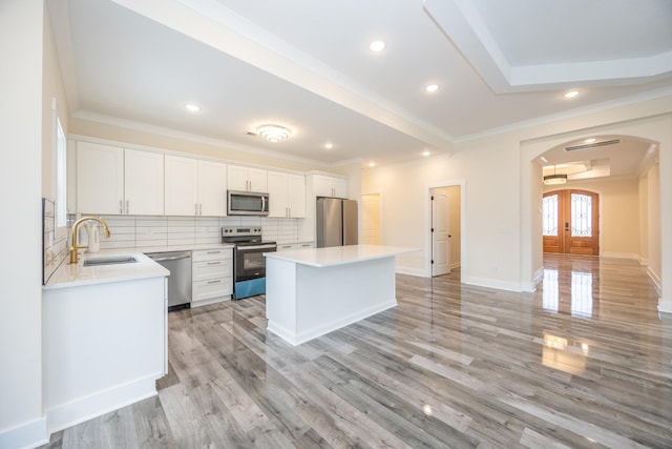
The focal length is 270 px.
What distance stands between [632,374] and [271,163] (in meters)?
5.47

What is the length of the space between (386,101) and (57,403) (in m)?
4.19

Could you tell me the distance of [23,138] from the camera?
145cm

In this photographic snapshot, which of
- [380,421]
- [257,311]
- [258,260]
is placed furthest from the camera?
[258,260]

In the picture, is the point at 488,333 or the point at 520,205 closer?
the point at 488,333

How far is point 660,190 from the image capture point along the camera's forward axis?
3719 mm

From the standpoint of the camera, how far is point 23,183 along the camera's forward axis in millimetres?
1447

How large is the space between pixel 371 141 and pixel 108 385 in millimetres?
4330

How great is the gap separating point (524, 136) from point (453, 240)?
10.2 feet

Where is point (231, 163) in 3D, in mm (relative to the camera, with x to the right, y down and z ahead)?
(-1731, -1009, 4516)

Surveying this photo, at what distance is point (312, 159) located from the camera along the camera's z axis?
20.0ft

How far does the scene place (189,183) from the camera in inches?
161

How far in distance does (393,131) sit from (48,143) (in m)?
3.72

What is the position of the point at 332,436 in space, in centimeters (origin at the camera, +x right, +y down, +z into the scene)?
(-2, 121, 155)

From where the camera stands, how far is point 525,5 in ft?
7.36

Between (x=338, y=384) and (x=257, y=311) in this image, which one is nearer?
(x=338, y=384)

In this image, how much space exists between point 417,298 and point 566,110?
3.62 m

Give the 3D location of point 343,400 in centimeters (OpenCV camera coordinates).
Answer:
(5, 121, 188)

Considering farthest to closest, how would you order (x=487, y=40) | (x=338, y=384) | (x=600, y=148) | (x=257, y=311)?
(x=600, y=148) > (x=257, y=311) > (x=487, y=40) > (x=338, y=384)

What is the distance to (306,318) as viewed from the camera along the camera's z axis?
2.86m

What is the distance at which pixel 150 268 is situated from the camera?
2121 millimetres

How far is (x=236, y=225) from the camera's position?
15.9ft

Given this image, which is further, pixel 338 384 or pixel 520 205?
pixel 520 205
